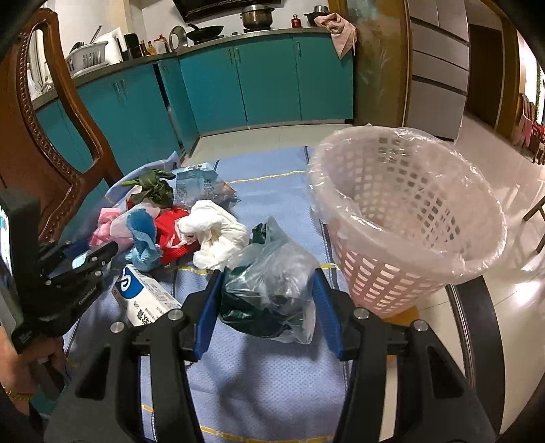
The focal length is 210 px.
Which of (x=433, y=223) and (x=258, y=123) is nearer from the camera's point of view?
(x=433, y=223)

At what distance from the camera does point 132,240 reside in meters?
0.215

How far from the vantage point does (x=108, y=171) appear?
0.333 meters

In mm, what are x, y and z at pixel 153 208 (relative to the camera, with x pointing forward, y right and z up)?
(231, -144, 16)

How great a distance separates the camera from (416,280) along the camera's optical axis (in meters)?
0.165

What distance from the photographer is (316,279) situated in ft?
0.355

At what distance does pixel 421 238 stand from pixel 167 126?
1.367 meters

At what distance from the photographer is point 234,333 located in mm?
156

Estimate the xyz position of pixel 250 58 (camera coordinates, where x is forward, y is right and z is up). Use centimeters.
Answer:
(112.9, -13.4, 113.2)

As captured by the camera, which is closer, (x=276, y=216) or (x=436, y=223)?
(x=276, y=216)

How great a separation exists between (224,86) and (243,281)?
1590 mm

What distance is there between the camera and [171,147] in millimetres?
1181

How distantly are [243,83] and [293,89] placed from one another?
36.5cm

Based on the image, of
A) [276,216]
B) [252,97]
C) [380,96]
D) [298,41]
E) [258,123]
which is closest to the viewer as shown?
[276,216]

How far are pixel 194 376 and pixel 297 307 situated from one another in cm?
11.5

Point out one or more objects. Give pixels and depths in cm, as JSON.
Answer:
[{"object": "blue tablecloth", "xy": [266, 382], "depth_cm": 12.3}, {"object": "white tissue wad", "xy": [218, 232], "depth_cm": 19.6}, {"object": "pink lined waste basket", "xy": [409, 218], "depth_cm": 34.6}]

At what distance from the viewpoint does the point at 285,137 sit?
4.548ft

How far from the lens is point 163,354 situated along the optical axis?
0.049 meters
